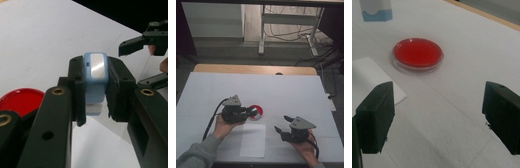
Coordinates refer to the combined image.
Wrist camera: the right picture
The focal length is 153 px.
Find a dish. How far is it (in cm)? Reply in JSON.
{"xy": [417, 53], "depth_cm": 23.4}
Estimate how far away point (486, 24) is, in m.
0.369
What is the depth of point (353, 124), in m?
0.063
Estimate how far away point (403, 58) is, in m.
0.221
